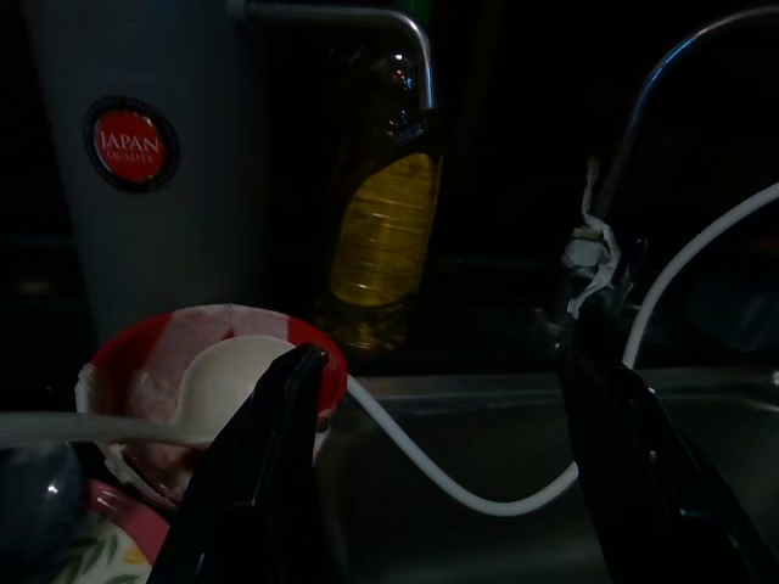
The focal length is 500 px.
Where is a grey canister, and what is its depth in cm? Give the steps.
Pixel: (146, 158)
Edges: (59, 171), (262, 126)
Size in the image = √((262 − 59)² + (171 − 126)²) = 208 px
Real size ≈ 11.9 cm
Distance = focal length × real size ÷ size in the image = 500 × 11.9 ÷ 208 = 28.6 cm
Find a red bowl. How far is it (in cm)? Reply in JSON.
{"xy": [152, 375], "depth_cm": 28.1}
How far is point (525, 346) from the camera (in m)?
0.488
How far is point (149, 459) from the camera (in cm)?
23.8
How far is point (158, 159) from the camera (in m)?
0.270
